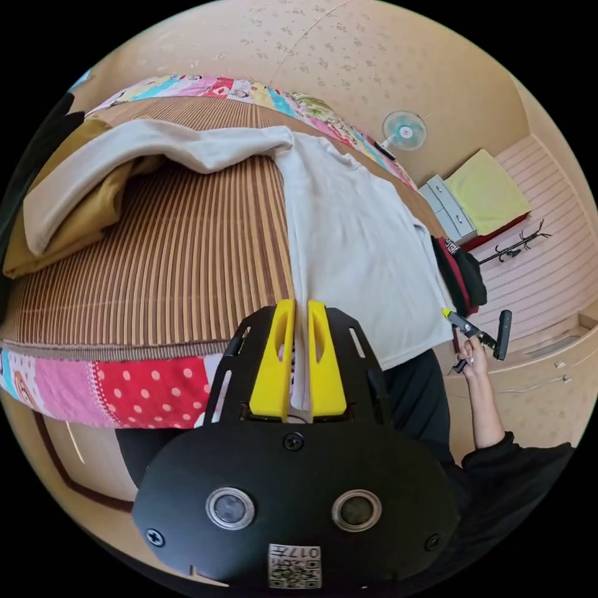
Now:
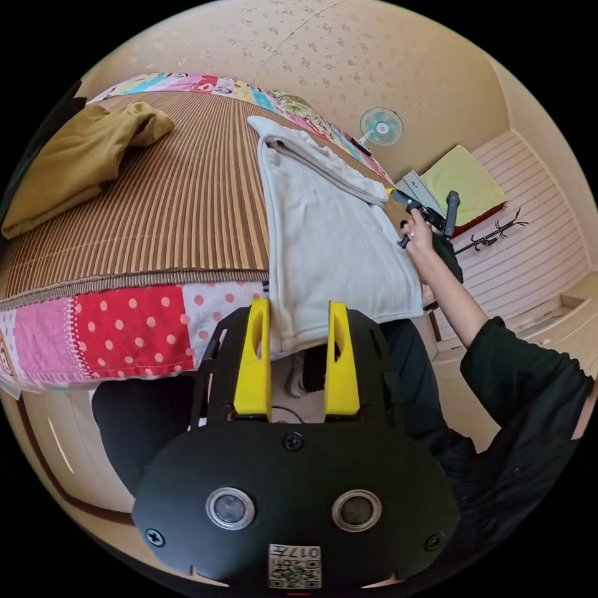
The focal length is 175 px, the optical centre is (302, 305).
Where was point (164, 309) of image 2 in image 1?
[187, 380]
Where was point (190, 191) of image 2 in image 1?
[203, 234]
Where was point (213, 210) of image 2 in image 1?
[230, 259]
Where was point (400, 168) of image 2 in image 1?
[424, 172]
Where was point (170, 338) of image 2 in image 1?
[196, 404]
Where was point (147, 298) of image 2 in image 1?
[170, 370]
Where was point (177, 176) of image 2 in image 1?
[187, 212]
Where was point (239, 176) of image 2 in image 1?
[258, 207]
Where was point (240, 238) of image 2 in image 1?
[262, 295]
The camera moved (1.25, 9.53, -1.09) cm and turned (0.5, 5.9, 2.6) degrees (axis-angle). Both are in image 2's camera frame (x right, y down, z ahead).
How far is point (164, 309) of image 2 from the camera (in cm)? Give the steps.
In image 1: (187, 380)
Lens distortion: too large to triangulate
Depth ≈ 17.2 cm
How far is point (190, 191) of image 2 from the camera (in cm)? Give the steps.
In image 1: (203, 234)
Lens distortion: too large to triangulate
Depth ≈ 22.8 cm
